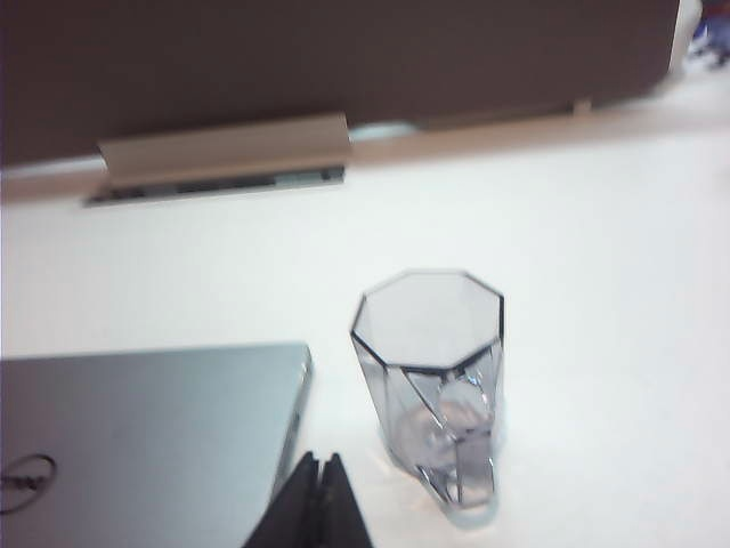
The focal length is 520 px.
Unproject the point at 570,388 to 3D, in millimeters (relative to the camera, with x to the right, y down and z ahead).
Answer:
(131, 76, 341)

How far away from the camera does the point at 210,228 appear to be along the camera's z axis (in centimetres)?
60.4

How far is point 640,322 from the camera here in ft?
1.245

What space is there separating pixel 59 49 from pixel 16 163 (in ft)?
0.756

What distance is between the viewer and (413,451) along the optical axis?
28.5 cm

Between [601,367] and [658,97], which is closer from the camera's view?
[601,367]

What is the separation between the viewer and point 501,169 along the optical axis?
2.009 ft

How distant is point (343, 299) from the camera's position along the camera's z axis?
456 mm

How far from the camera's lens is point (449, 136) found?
0.718 metres

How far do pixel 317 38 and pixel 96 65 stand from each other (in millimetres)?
310

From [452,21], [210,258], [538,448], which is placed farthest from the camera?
[452,21]

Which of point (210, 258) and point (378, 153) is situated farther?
point (378, 153)

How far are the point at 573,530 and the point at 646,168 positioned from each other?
0.428 metres

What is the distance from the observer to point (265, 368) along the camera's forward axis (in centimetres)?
37.0

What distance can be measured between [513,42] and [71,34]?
57.2 cm

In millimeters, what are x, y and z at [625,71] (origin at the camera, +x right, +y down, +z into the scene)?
(320, -253, 656)

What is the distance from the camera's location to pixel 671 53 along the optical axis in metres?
0.648

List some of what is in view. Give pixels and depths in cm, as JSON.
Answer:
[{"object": "cup", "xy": [436, 383], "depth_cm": 23.5}]
